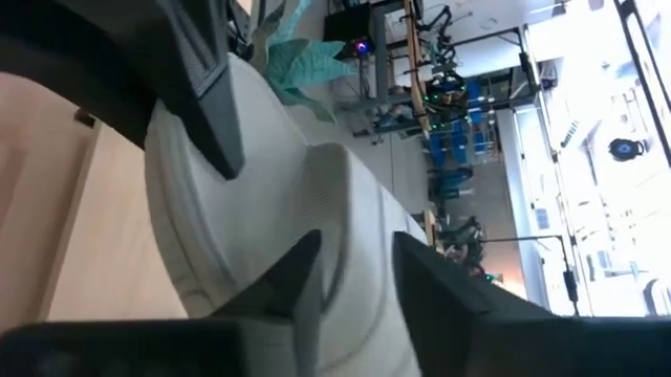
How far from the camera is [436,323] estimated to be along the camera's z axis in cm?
7.5

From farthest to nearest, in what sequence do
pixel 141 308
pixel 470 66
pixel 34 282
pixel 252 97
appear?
pixel 470 66 → pixel 141 308 → pixel 34 282 → pixel 252 97

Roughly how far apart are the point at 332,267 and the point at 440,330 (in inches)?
1.49

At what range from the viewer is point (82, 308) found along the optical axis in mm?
287

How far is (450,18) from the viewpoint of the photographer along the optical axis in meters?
3.84

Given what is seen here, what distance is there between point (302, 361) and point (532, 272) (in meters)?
4.64

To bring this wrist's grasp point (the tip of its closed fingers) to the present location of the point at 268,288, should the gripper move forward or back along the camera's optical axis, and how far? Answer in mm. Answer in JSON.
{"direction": "back", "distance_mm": 42}

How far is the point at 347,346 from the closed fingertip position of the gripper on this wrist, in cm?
3.1

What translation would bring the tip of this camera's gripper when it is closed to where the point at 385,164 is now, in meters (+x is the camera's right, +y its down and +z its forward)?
(0.684, -0.305, 4.530)

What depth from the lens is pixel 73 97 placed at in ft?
0.32

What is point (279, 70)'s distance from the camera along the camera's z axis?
42.8cm

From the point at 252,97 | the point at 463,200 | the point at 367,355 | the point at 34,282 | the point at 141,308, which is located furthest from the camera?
the point at 463,200

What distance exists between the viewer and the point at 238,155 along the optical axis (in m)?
0.11

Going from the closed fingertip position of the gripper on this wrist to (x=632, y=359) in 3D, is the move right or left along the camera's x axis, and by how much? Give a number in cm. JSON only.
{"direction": "right", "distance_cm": 2.2}

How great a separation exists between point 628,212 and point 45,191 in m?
4.66

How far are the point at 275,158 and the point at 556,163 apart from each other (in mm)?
5113

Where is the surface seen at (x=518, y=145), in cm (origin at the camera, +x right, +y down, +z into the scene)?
(249.2, -55.5, 459.3)

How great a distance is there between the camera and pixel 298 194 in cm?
13.0

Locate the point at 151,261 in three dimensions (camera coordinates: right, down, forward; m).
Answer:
(-0.190, 0.078, 0.353)

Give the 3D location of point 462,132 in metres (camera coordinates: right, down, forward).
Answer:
(1.894, -0.788, 5.013)

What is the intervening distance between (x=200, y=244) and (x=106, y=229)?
29.0 centimetres

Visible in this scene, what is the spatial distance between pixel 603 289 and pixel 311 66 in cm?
448.8

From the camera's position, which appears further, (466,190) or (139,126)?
(466,190)

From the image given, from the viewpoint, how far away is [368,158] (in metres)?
4.08

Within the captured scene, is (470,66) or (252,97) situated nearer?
(252,97)

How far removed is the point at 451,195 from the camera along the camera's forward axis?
4893 mm

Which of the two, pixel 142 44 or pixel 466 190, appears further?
pixel 466 190
